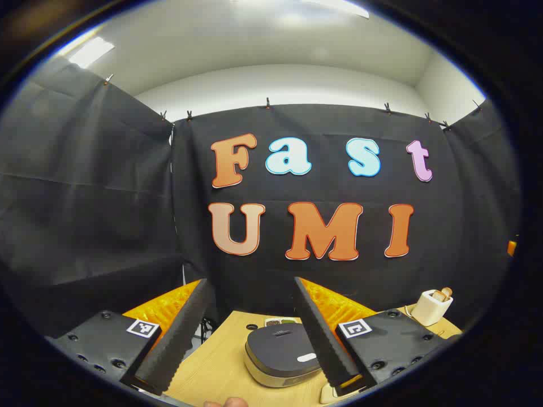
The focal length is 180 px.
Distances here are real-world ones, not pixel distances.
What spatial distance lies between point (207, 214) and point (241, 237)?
0.219 metres

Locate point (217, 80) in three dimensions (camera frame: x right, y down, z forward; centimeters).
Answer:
(-36.5, -105.7, 101.8)

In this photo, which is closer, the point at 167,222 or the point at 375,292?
the point at 375,292

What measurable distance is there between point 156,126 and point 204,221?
70.6 centimetres

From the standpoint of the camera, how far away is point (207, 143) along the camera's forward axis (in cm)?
89.4

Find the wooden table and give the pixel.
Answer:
(208, 367)

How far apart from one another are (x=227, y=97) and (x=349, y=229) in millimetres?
1130

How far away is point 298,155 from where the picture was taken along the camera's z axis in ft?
2.676

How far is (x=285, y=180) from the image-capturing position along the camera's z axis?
31.82 inches

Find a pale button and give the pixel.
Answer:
(307,357)

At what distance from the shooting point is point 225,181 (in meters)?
0.849

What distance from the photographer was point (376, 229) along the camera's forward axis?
723mm

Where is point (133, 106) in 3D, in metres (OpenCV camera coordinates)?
(-0.704, -0.599, 0.615)

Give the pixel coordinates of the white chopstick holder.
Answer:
(431, 306)

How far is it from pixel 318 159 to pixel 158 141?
876mm

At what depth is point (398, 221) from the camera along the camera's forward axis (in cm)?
71.0

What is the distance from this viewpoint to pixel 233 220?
32.42 inches

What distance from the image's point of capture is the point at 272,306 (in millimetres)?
756

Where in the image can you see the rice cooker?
(281, 353)

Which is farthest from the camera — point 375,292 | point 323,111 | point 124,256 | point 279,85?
point 279,85

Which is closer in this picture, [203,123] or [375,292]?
[375,292]
